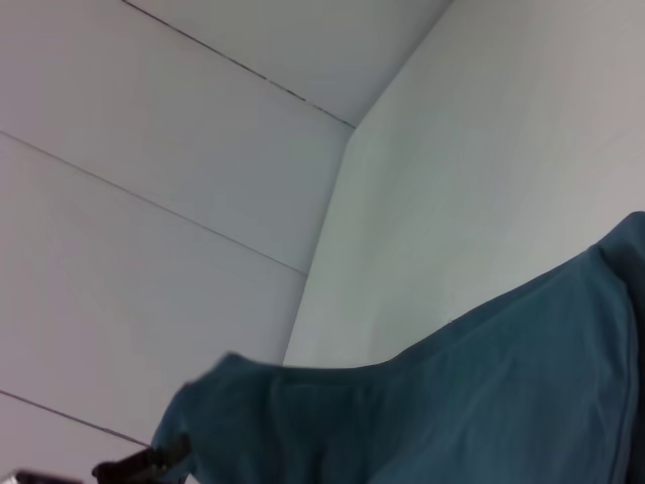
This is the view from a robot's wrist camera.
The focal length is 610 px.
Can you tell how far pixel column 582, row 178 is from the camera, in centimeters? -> 46.7 cm
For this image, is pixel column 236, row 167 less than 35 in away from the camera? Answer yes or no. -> no
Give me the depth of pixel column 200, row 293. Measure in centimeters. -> 107.3 cm
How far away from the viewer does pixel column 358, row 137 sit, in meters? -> 1.287 m
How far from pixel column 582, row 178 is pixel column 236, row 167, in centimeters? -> 83.2 cm
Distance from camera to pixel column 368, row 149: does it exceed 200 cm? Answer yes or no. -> no
